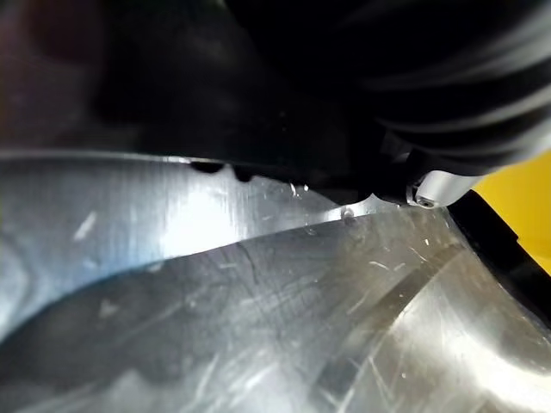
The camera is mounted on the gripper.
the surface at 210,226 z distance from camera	7cm
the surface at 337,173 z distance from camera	10cm
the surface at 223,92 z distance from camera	7cm
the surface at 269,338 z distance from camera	7cm
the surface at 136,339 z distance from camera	5cm
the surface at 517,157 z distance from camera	6cm
